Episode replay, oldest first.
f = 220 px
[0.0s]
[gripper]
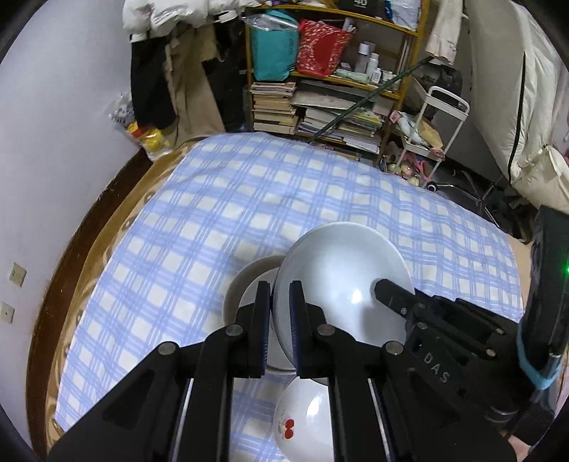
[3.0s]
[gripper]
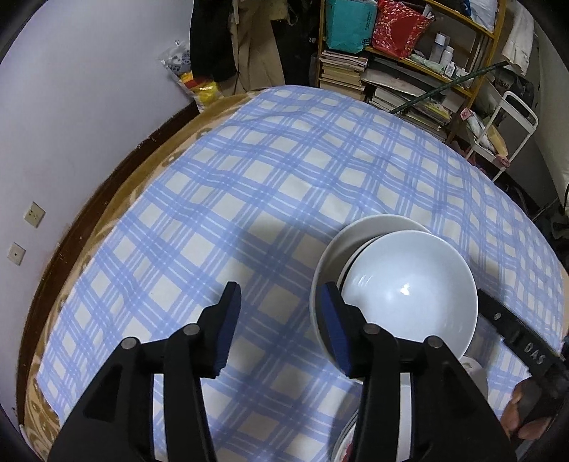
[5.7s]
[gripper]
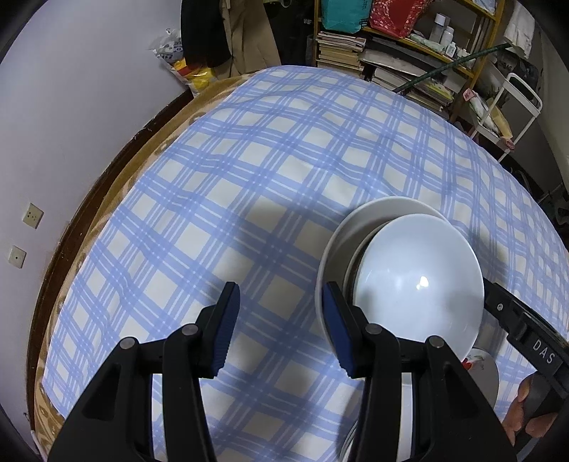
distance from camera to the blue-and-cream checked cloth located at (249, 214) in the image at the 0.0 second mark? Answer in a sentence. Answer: The image puts the blue-and-cream checked cloth located at (249, 214) in the image at the 0.0 second mark at a depth of 35.3 cm.
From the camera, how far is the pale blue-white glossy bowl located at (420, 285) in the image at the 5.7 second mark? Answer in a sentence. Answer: Measured from the camera, the pale blue-white glossy bowl located at (420, 285) in the image at the 5.7 second mark is 13.8 cm away.
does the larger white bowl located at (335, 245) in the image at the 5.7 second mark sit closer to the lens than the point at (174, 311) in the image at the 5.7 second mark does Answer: yes
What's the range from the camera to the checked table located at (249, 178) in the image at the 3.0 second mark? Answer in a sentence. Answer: The checked table located at (249, 178) in the image at the 3.0 second mark sits 25.3 cm from the camera.
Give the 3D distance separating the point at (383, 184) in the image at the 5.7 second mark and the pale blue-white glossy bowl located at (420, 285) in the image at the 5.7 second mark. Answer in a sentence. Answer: distance from the point at (383, 184) in the image at the 5.7 second mark to the pale blue-white glossy bowl located at (420, 285) in the image at the 5.7 second mark is roughly 11.9 cm
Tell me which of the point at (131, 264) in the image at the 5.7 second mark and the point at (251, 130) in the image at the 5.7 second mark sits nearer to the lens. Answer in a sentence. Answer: Of the point at (131, 264) in the image at the 5.7 second mark and the point at (251, 130) in the image at the 5.7 second mark, the shallower in depth is the point at (131, 264) in the image at the 5.7 second mark.
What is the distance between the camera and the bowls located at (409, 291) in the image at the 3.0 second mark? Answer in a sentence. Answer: The camera is separated from the bowls located at (409, 291) in the image at the 3.0 second mark by 14.8 cm.
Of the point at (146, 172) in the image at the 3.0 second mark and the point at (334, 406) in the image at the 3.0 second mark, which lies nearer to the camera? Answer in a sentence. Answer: Checking the point at (146, 172) in the image at the 3.0 second mark against the point at (334, 406) in the image at the 3.0 second mark, the one with less depth is the point at (334, 406) in the image at the 3.0 second mark.
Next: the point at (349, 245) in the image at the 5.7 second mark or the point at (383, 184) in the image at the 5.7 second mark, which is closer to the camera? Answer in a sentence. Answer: The nearer to the camera, of the point at (349, 245) in the image at the 5.7 second mark and the point at (383, 184) in the image at the 5.7 second mark, is the point at (349, 245) in the image at the 5.7 second mark.
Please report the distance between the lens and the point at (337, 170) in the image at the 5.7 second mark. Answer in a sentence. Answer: The distance between the lens and the point at (337, 170) in the image at the 5.7 second mark is 22.0 cm.
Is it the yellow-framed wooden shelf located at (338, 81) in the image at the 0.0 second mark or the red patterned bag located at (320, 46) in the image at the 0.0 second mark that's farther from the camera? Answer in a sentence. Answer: Between the yellow-framed wooden shelf located at (338, 81) in the image at the 0.0 second mark and the red patterned bag located at (320, 46) in the image at the 0.0 second mark, the object deeper in the scene is the yellow-framed wooden shelf.
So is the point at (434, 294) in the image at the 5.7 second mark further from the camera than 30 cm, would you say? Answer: no
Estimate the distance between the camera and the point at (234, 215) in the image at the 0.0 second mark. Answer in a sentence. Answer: The point at (234, 215) in the image at the 0.0 second mark is at a depth of 34.6 cm.
